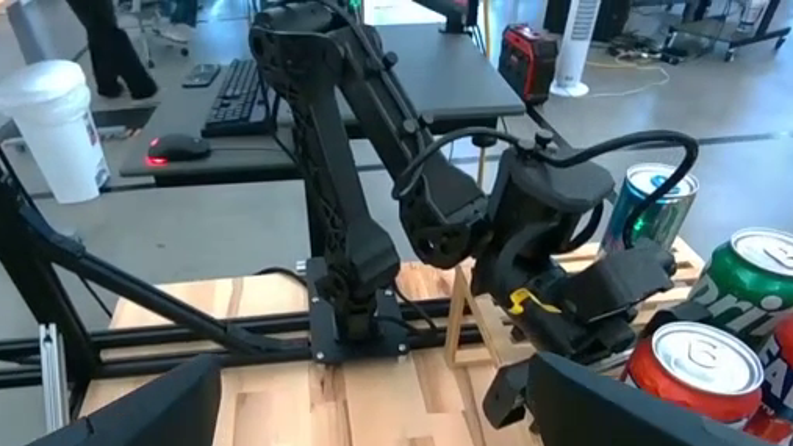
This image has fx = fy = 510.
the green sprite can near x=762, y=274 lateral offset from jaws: Right 11.0 inches.
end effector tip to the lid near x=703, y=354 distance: 10.5 inches.
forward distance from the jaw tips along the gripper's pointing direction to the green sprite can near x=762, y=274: 8.8 inches.
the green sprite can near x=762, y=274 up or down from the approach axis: Down.
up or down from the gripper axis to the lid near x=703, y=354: Down.
